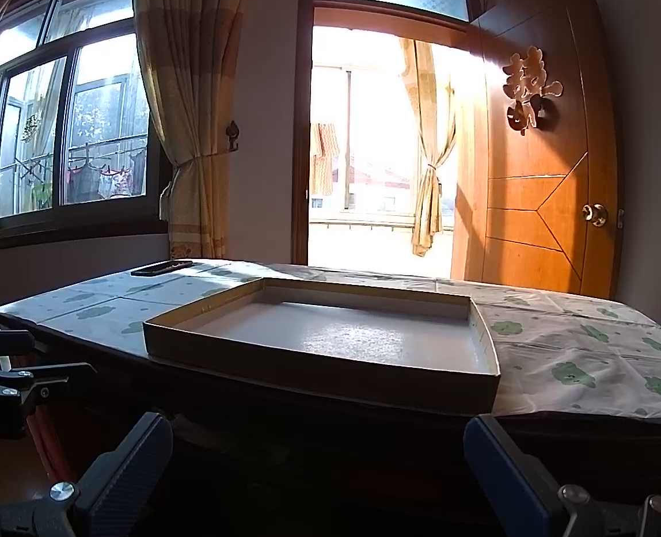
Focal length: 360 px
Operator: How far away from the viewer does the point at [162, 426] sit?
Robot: I'd estimate 0.3 feet.
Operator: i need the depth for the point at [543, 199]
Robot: Roughly 3.1 feet.
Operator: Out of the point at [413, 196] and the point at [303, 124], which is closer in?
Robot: The point at [303, 124] is closer.
